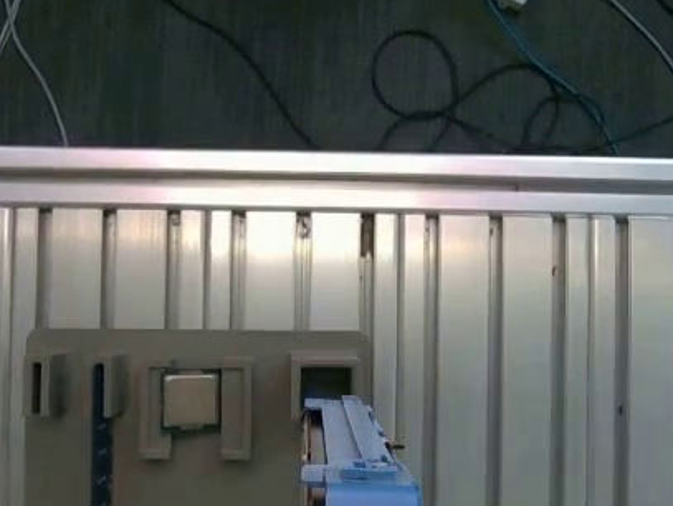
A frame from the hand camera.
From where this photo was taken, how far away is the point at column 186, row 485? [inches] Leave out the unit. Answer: 15.0
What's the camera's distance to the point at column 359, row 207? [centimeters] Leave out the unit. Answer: 41.2
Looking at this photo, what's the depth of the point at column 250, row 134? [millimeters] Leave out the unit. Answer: 1262
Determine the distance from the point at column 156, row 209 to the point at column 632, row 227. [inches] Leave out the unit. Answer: 11.8
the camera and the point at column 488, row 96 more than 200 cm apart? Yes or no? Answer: no
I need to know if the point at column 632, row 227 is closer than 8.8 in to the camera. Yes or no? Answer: no
